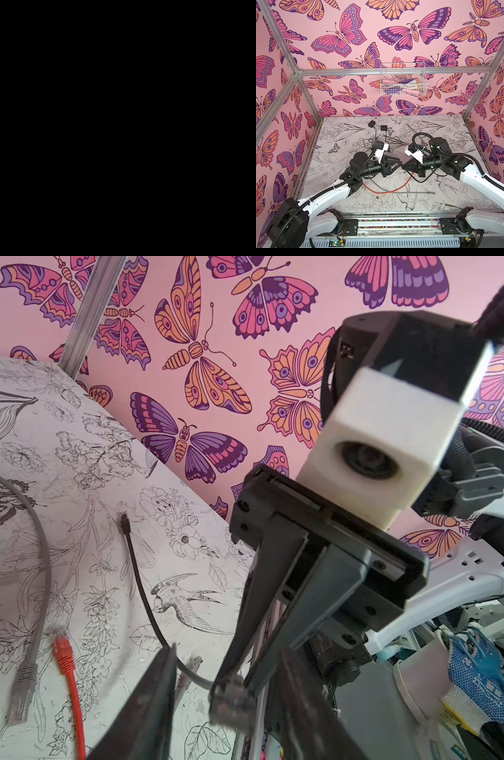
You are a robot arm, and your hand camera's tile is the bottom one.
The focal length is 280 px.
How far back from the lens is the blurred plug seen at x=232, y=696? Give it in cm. 11.1 cm
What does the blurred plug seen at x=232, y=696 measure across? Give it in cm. 1.8 cm
